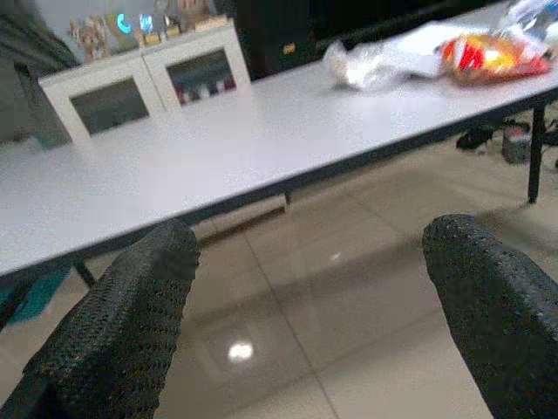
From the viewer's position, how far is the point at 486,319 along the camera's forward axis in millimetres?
71

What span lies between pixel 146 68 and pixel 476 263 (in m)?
1.386

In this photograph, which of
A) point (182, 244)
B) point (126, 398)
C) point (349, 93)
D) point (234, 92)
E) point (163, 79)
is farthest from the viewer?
point (163, 79)

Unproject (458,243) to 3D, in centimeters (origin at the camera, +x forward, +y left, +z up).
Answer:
(8.1, -4.1, -0.9)

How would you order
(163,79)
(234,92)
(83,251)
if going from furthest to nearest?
(163,79), (234,92), (83,251)

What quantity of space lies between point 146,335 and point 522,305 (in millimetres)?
69

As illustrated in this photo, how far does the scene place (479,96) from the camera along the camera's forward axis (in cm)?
42.5

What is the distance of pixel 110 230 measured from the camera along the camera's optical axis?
39.0 cm

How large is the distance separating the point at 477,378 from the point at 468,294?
1.8cm

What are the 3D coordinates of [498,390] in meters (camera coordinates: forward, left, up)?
(0.069, -0.043, -0.036)

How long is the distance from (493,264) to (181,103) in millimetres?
1441

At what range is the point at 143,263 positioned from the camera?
0.073 metres

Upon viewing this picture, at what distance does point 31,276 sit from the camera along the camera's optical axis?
0.377 m

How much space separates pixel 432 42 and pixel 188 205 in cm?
44.5

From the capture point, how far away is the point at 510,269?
2.63 inches

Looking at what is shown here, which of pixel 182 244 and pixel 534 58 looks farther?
pixel 534 58

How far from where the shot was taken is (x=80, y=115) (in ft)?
4.111

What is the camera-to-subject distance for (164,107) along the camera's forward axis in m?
1.337

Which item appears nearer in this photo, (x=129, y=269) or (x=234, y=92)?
(x=129, y=269)

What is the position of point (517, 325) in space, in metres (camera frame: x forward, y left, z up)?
(0.062, -0.042, -0.021)

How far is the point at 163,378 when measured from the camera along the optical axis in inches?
3.00

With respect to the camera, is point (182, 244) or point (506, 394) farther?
point (182, 244)
